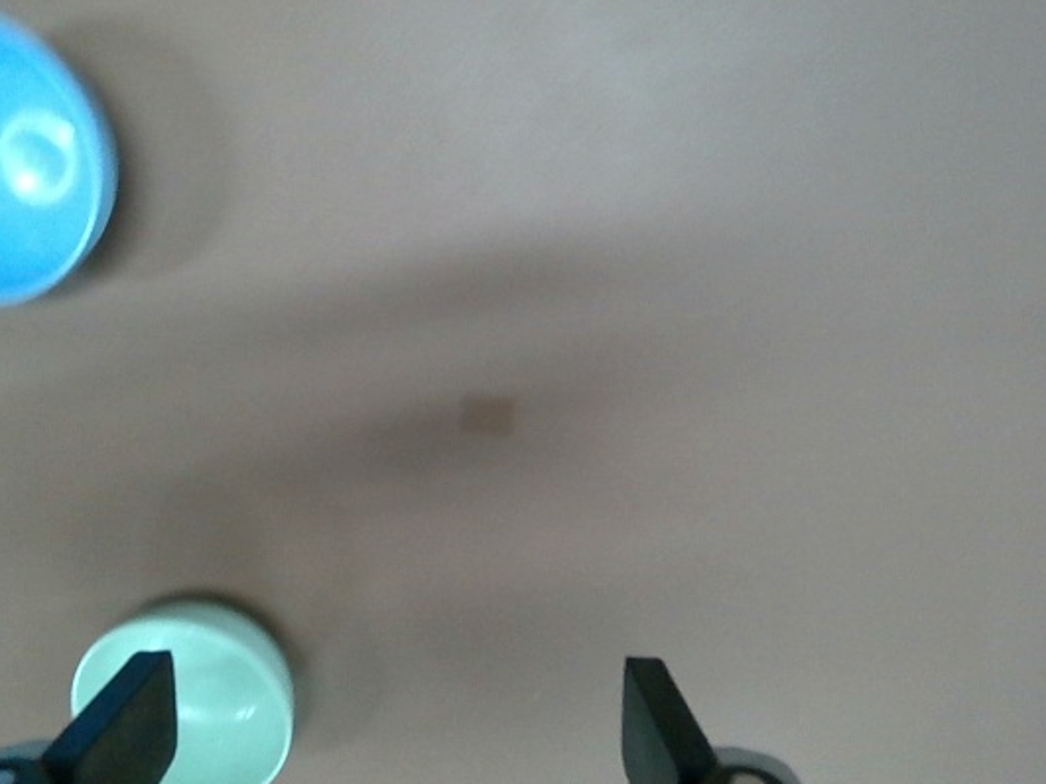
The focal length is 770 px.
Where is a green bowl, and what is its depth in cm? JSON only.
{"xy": [235, 686], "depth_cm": 47.7}
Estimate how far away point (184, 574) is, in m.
0.486
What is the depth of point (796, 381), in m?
0.422
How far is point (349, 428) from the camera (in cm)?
45.0
